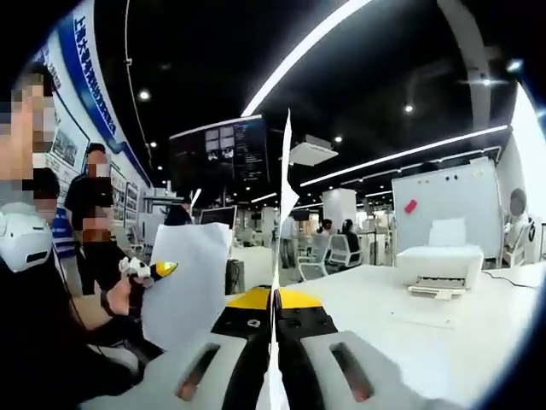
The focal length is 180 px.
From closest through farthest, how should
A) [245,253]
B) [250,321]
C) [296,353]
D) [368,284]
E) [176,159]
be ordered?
1. [296,353]
2. [250,321]
3. [368,284]
4. [176,159]
5. [245,253]

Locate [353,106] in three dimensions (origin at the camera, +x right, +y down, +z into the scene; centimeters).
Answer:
(131.1, -165.2, 238.7)

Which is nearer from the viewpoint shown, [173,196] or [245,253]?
[245,253]

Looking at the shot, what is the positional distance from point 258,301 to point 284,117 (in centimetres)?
320.0

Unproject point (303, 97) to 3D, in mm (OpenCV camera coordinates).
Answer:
(454, -1668, 2343)

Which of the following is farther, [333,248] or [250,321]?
[333,248]

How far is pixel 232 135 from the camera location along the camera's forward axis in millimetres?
851

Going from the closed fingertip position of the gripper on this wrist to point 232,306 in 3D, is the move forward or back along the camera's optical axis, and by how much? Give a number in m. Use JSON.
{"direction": "back", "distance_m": 0.043}

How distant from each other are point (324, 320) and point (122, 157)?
347.7 cm

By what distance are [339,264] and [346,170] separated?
9.264ft

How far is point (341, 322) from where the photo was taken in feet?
1.348

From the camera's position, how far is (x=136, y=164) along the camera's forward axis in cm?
305.6

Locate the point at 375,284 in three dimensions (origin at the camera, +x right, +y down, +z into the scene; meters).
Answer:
(0.478, 0.357, 0.685)

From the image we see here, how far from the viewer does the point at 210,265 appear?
0.318 m

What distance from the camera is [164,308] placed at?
0.279m

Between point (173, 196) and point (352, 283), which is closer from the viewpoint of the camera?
point (352, 283)

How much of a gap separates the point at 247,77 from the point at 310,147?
175.2 centimetres

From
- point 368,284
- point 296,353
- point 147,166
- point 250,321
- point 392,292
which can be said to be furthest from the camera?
point 147,166

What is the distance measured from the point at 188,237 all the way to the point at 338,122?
328.6 cm

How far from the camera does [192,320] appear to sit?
0.872ft

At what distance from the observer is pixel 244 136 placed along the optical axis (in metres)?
0.843

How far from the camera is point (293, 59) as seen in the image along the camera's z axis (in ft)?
4.185

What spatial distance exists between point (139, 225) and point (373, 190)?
7117 millimetres

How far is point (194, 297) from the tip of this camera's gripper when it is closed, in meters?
0.256

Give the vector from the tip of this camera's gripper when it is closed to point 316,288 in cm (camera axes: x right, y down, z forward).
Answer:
(18.1, 31.0, 61.0)

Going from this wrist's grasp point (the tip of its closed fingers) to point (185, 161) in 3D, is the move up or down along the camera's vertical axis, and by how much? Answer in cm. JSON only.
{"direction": "up", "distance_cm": 31.5}

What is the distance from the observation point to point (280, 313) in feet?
0.261
